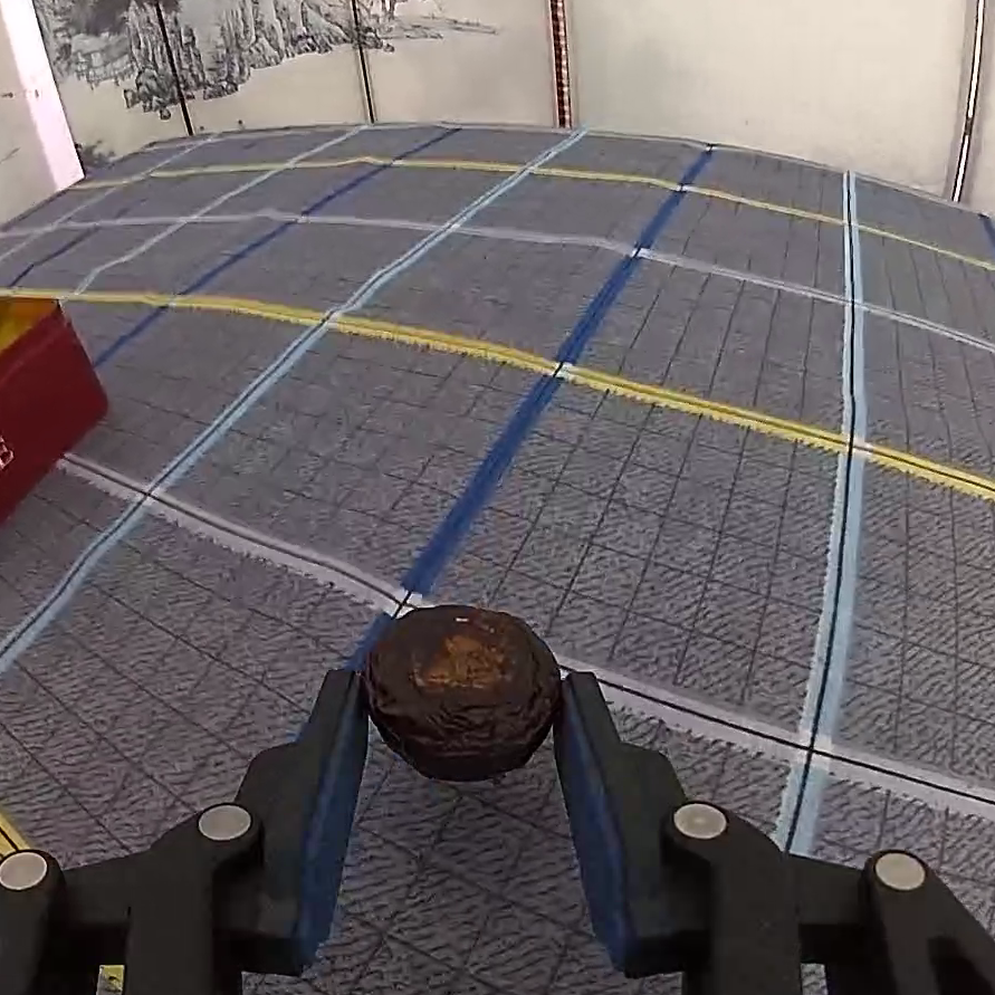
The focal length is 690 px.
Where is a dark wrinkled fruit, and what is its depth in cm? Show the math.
Location: (463, 692)
Opposite edges: (366, 693), (561, 693)
Size in the image = 561 - 366 = 195 px
Real size: about 3.3 cm
Depth = focal length * real size / size in the image = 690 * 3.3 / 195 = 11.7 cm
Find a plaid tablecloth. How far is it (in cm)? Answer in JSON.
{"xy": [687, 475], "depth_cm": 19.2}
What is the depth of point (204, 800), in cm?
13.6
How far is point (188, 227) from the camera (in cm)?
40.7
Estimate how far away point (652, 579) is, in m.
0.168
